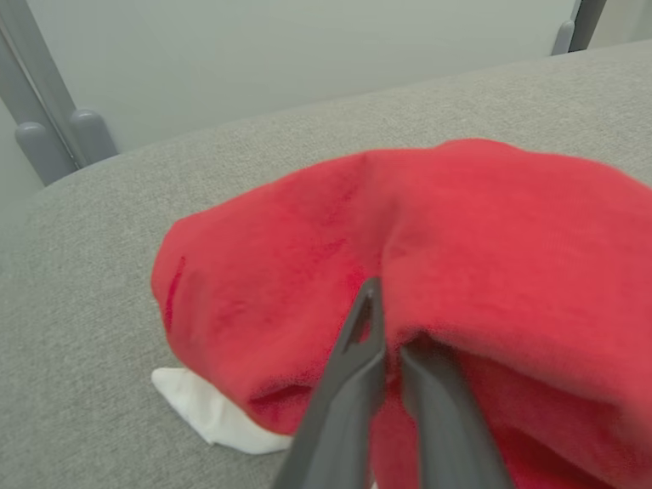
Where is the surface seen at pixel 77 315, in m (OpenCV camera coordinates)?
(-0.120, 0.035, 0.216)

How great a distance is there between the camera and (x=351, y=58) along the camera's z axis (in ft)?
2.376

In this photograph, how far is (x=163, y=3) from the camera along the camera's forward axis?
57.3 cm

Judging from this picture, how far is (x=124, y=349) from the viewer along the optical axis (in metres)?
0.196

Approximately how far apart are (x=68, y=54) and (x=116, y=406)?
55.2 centimetres

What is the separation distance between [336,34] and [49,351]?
2.094 feet

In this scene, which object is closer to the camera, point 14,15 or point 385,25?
point 14,15

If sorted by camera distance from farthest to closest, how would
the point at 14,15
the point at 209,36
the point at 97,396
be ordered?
the point at 209,36
the point at 14,15
the point at 97,396

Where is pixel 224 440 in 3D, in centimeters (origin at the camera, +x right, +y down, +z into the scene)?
(-3.7, 7.3, 15.8)

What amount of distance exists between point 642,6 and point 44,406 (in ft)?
9.261

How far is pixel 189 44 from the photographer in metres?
0.615

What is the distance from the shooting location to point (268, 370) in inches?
4.60

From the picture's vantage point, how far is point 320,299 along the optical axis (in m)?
0.125

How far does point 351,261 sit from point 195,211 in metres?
0.156

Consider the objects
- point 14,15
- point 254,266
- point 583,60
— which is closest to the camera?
point 254,266

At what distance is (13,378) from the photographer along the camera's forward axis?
202 mm

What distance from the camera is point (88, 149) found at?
2.087 ft

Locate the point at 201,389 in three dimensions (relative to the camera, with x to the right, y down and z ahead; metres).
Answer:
(-0.048, 0.057, 0.168)

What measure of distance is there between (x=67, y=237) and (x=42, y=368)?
3.45 inches

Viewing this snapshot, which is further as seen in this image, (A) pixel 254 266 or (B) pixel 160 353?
(B) pixel 160 353

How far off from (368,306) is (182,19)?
0.622 metres

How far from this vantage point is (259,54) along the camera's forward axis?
0.662 m

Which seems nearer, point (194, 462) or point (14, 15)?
point (194, 462)
